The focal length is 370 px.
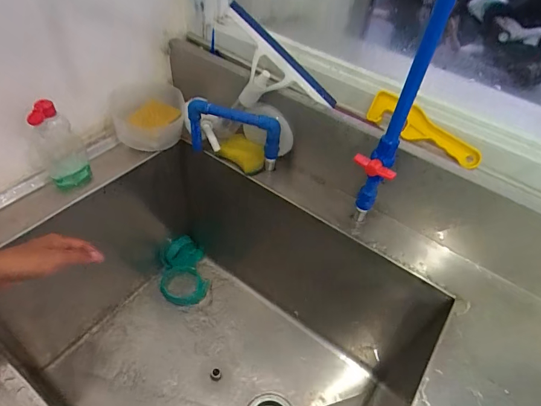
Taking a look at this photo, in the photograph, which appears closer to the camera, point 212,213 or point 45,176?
point 45,176

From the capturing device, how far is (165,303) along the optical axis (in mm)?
922

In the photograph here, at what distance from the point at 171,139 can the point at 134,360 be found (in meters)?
0.509

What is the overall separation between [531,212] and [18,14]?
2.584ft

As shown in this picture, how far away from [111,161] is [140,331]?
422mm

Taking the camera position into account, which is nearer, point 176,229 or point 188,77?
point 188,77

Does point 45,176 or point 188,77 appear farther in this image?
point 188,77

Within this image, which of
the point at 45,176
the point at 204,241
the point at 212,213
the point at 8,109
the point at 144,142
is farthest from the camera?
the point at 204,241

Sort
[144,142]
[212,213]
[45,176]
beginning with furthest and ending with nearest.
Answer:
1. [212,213]
2. [144,142]
3. [45,176]

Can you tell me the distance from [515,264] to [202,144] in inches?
24.08

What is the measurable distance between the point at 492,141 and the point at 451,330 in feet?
1.017

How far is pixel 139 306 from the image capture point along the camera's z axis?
90.9 centimetres

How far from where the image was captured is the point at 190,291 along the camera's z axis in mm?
947

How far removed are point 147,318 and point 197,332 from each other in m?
0.129

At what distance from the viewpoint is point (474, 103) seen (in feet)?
2.660

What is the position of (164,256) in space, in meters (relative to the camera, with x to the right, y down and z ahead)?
(-0.280, 0.141, 0.966)

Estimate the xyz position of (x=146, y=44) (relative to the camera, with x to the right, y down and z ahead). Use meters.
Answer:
(-0.265, -0.338, 0.780)

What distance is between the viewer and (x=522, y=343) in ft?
2.022

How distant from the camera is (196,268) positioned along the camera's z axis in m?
1.007

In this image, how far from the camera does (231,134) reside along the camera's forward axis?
743mm

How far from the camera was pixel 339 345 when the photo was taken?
88.9cm

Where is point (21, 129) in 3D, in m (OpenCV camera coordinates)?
(-0.395, -0.116, 0.580)

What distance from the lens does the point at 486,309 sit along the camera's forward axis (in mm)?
630
